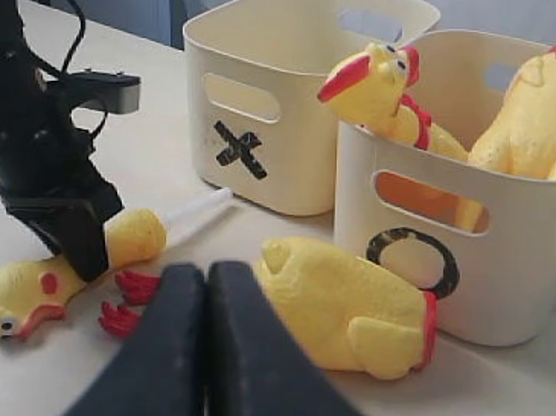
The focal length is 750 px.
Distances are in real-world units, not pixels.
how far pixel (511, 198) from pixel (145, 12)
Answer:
roughly 42.8 inches
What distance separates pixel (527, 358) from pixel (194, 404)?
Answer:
Around 20.0 inches, point to point.
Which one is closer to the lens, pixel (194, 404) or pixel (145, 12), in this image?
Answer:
That's pixel (194, 404).
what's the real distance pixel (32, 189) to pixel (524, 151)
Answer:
About 13.7 inches apart.
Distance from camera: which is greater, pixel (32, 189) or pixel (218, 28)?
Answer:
Pixel (218, 28) is deeper.
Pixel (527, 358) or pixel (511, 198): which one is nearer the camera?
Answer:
Pixel (511, 198) is closer.
